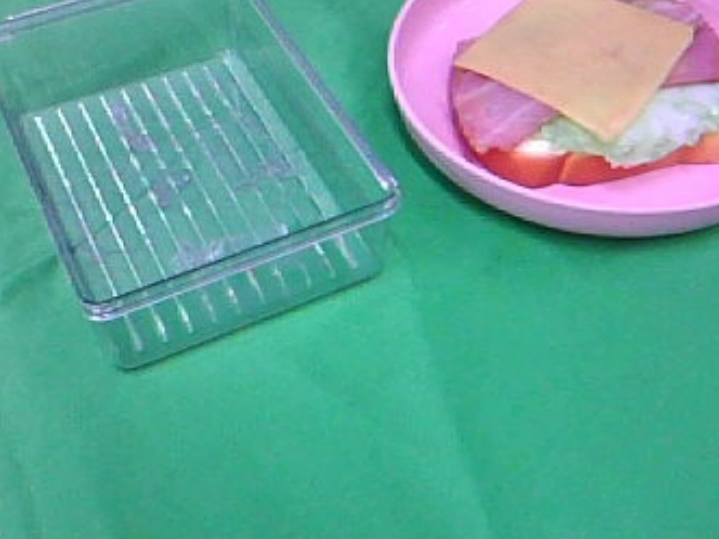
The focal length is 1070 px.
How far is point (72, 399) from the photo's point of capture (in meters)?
0.42

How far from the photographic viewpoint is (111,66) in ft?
1.78

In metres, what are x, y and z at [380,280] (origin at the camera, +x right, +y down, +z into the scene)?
(0.009, 0.005, 0.461)

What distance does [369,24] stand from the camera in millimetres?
578

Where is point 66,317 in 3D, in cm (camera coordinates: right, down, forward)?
(-12.4, 2.0, 45.1)

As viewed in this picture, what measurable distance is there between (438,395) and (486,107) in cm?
14.8

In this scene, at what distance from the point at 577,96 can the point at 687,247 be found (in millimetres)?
85

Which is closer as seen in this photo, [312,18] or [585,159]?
[585,159]

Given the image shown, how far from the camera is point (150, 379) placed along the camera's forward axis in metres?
0.43

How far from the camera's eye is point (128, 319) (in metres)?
0.41

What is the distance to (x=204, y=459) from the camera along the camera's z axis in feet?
1.33

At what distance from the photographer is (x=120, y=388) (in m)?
0.43

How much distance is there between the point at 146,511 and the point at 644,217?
23.4cm

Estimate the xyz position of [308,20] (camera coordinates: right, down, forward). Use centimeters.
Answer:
(-2.8, -13.6, 58.1)

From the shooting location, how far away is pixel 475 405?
42.0 cm

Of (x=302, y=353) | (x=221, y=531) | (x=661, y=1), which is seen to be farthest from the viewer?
(x=661, y=1)

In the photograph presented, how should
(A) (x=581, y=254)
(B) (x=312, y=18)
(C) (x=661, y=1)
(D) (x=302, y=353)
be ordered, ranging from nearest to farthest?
(D) (x=302, y=353) < (A) (x=581, y=254) < (C) (x=661, y=1) < (B) (x=312, y=18)

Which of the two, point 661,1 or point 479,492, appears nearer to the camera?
point 479,492

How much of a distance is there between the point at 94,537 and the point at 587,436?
187 millimetres

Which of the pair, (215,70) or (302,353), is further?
(215,70)

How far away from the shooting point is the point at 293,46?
0.49m

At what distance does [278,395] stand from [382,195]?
0.09 meters

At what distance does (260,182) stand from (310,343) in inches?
3.79
